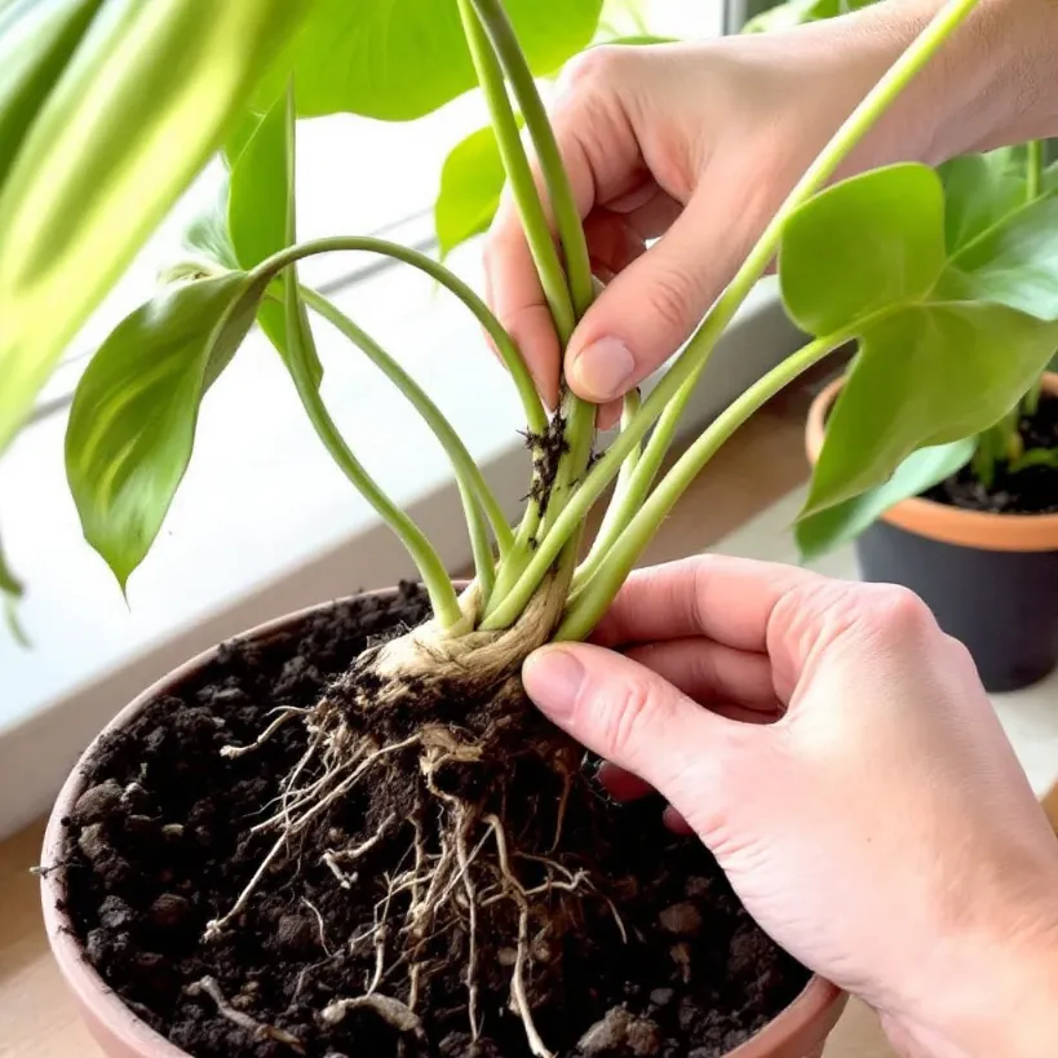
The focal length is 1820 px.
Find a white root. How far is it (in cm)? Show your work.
Pixel: (472, 934)
Edge pixels: (464, 818), (474, 1040)
Apparent span = √((474 - 464)² + (1040 - 818)²) = 222 px
True span ≈ 6.2 cm
Distance from the camera = focal length · true span / apparent span = 1820 · 6.2 / 222 = 50.8 cm
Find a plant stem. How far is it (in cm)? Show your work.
Pixel: (355, 469)
Edge pixels: (283, 286), (456, 627)
Apparent span = √((456 - 283)² + (627 - 286)²) = 382 px
True span ≈ 11.1 cm
Distance from the camera = focal length · true span / apparent span = 1820 · 11.1 / 382 = 52.9 cm
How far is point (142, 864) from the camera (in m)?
0.541
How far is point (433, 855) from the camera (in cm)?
53.5
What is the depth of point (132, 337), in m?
0.422
